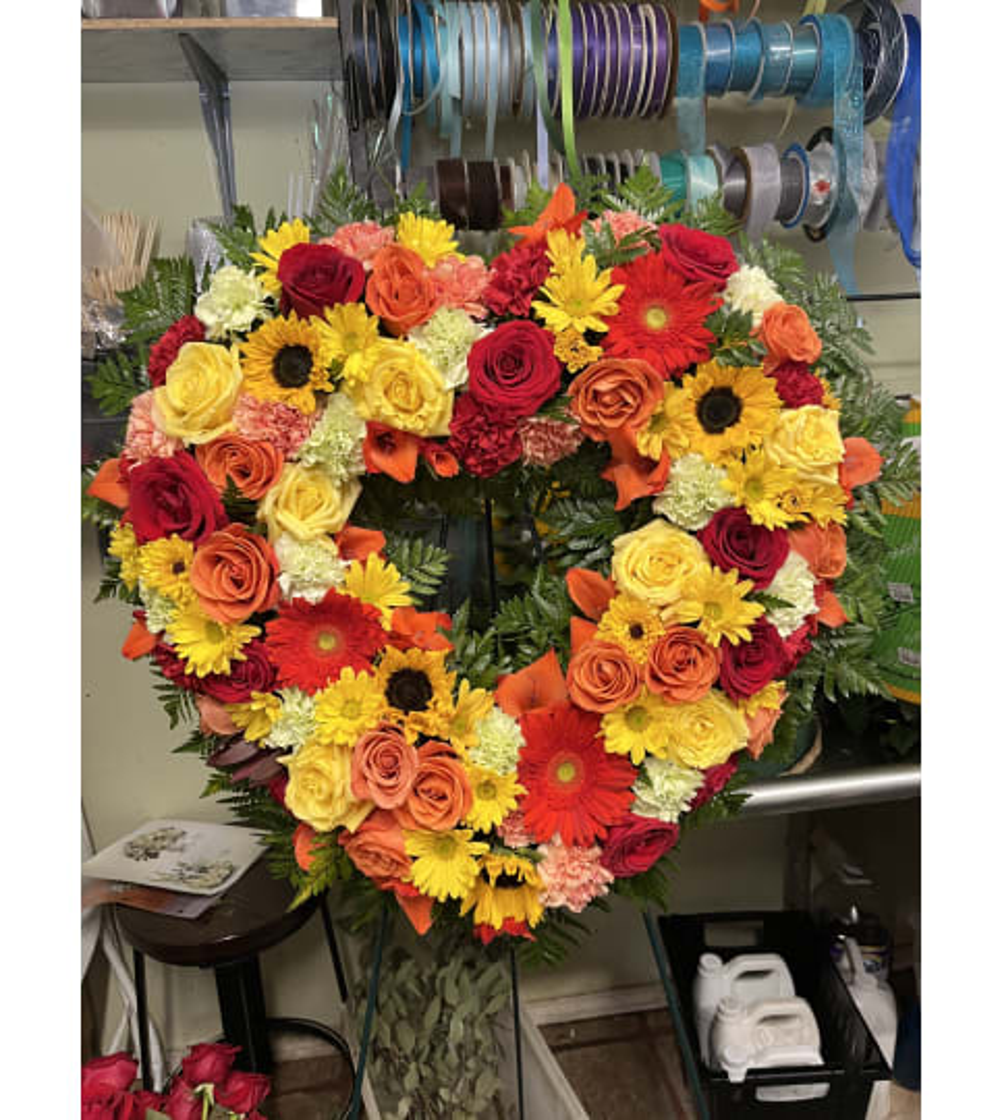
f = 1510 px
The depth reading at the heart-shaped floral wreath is 1.24m.
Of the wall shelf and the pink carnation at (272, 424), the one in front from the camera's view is the pink carnation.
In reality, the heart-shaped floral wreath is 0.66m wide.
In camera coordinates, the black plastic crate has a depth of 1.75m.
